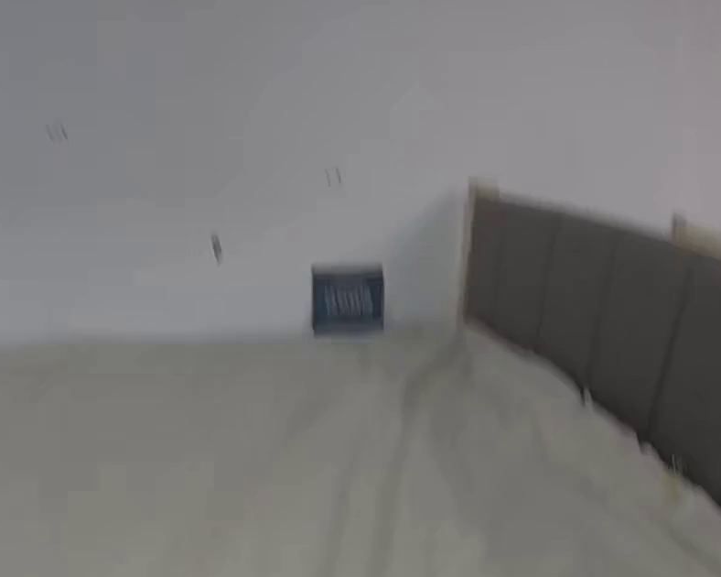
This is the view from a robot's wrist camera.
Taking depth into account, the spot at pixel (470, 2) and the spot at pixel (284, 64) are 51.1 cm apart.
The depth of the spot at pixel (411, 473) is 59.3 cm.
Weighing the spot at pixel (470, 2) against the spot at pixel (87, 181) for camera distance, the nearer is the spot at pixel (87, 181).
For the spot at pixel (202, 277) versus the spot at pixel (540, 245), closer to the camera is the spot at pixel (540, 245).
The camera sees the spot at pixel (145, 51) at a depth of 101.0 cm.
